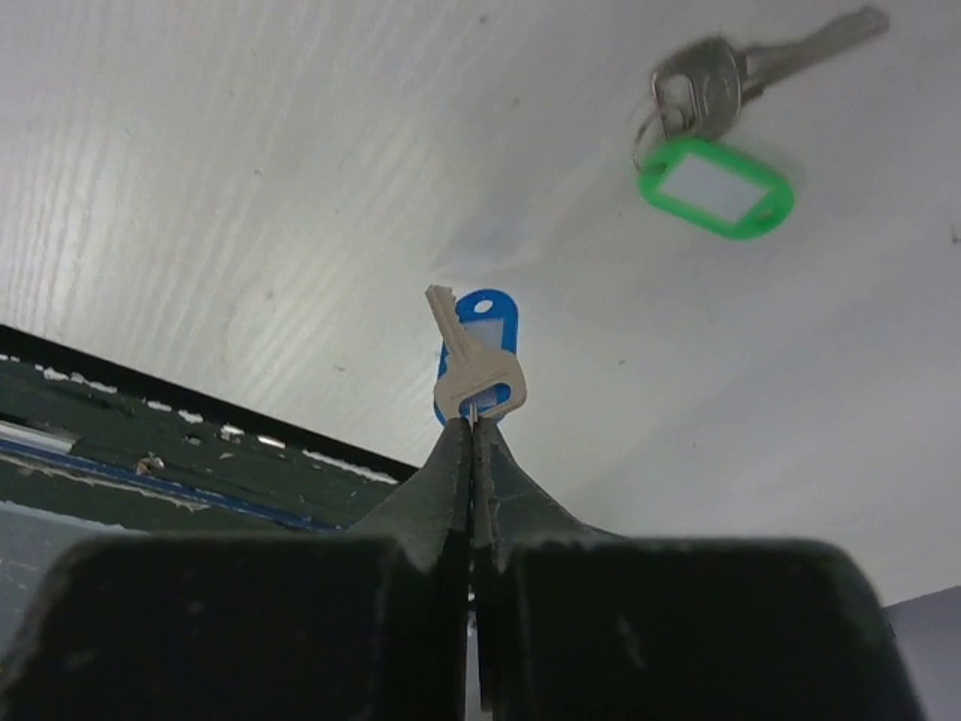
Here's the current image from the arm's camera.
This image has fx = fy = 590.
**Question:** If a level laser beam moves upward across the image from its bottom, which of the silver key located at [478, 367] or the green tag located at [701, 181] does it cross first?
(1) the silver key
(2) the green tag
**Answer:** (1)

**Question:** Leave the leftmost of the two items and take the other. Which one gets taken, the green tag located at [701, 181] or the blue tag located at [485, 311]?
(1) the blue tag
(2) the green tag
**Answer:** (2)

**Question:** If the image is cropped to the columns between its left edge and the blue tag located at [485, 311]'s center, is the green tag located at [701, 181]'s center inside the crop?
(1) no
(2) yes
**Answer:** (1)

